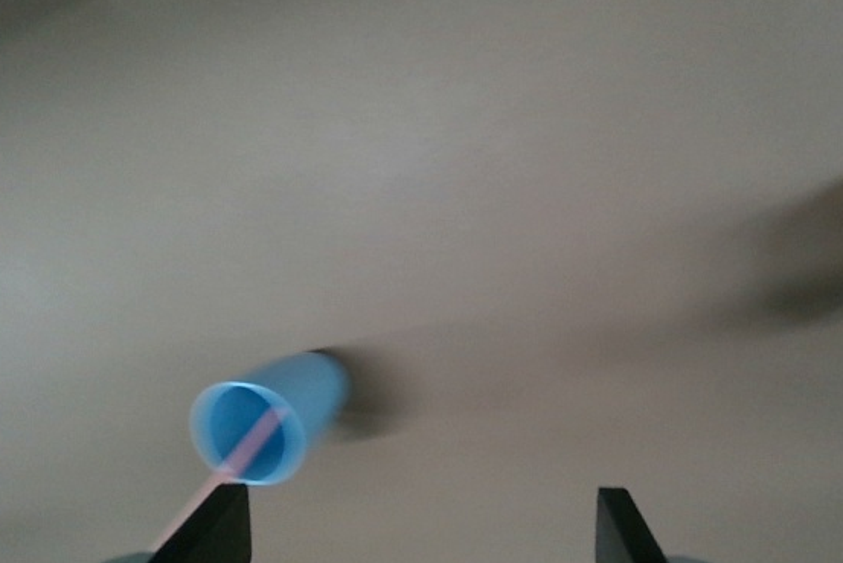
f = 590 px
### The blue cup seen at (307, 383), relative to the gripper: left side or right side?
left

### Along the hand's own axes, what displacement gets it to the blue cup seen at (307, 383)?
left 11.1 centimetres, down 4.8 centimetres, forward 28.7 centimetres

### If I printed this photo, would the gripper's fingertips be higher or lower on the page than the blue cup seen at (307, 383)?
lower

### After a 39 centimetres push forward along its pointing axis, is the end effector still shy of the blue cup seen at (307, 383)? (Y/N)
N

